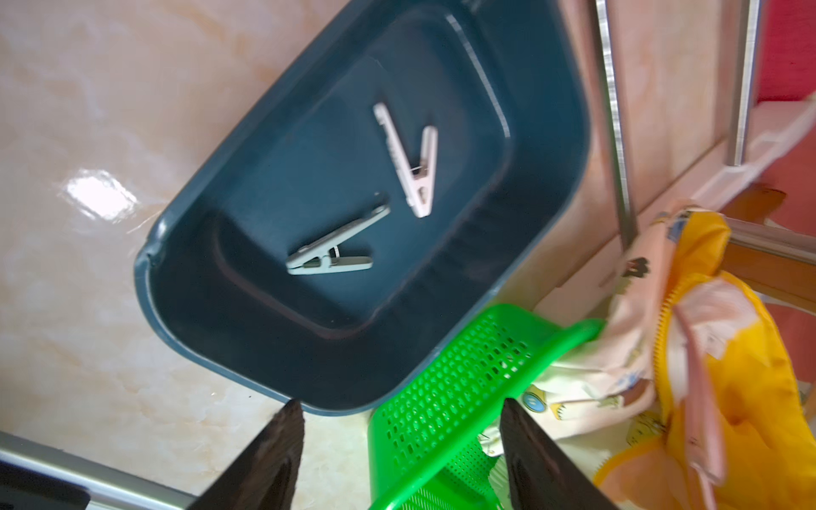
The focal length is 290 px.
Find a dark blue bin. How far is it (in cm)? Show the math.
Pixel: (186, 317)
Edges: (268, 90), (497, 291)
Span in pixels = √((497 - 268)² + (291 - 90)²) = 305 px
Real span ≈ 16.5 cm
Depth = focal length × real span / span in pixels = 290 × 16.5 / 305 = 15.7 cm
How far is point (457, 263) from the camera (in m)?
0.224
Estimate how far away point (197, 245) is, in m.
0.176
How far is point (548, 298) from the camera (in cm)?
31.9
